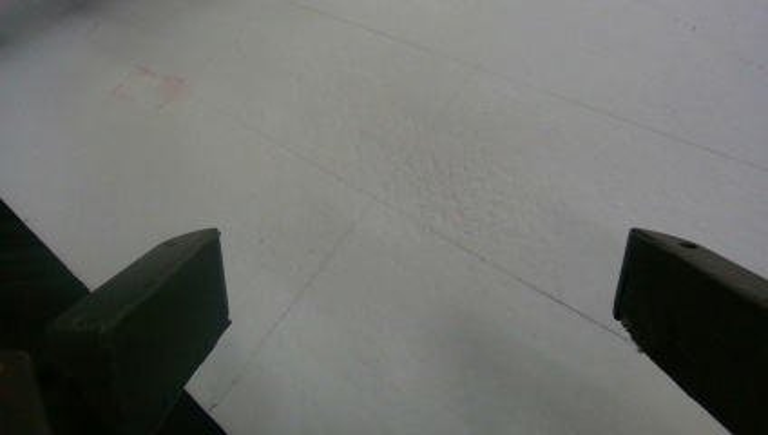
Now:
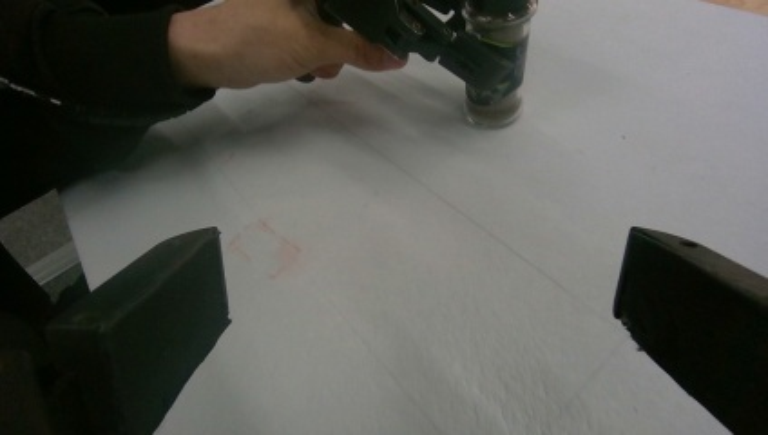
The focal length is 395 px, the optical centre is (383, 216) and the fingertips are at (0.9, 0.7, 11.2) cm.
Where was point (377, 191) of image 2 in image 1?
[250, 17]
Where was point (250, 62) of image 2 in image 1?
out of view
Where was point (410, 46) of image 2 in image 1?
out of view
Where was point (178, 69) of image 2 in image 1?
out of view
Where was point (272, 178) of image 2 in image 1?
[144, 31]
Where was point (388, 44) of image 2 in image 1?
out of view
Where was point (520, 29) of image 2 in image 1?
out of view
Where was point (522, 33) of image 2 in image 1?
out of view
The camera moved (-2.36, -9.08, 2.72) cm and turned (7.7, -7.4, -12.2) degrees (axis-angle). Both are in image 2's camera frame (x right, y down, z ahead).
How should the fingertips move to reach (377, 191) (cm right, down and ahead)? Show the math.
Match in image 1: (250, 17)
Lens distortion: small
Without the rotation = (250, 17) rotated by (-7.7, 7.4, 12.2) degrees = (346, 68)
Shift in y = 68 − 191 = -123 px
Pixels from centre = 68 − 216 = -148 px
Depth = (focal length × move down − pixels from centre × move ahead) ÷ shift = (395 × (-9.08) − (-148) × 2.72) ÷ (-123) = (-3586.6 − (-402.56)) ÷ (-123) = -3184.04 ÷ (-123) = 25.9 cm
Right of the camera = (x − centre x) × depth ÷ focal length = (377 − 383) × 25.9 ÷ 395 = -0.4 cm
Down from the camera = (y − centre y) × depth ÷ focal length = (191 − 216) × 25.9 ÷ 395 = -1.6 cm
Offset = (right, down, depth) − fingertips = (-0.4, -1.6, 25.9) − (0.9, 0.7, 11.2) = (-1.3, -2.3, 14.7) cm
Is that point where the fingertips would close? no
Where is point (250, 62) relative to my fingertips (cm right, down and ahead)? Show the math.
Match in image 1: out of view, so can't triangulate
Depth ≈ 23.8 cm
Right of the camera = (x − centre x) × depth ÷ focal length = (250 − 383) × 23.8 ÷ 395 = -8.0 cm
Down from the camera = (y − centre y) × depth ÷ focal length = (62 − 216) × 23.8 ÷ 395 = -9.3 cm
Offset = (right, down, depth) − fingertips = (-8.0, -9.3, 23.8) − (0.9, 0.7, 11.2) = (-8.9, -10.0, 12.6) cm
Is that point where the fingertips would close? no
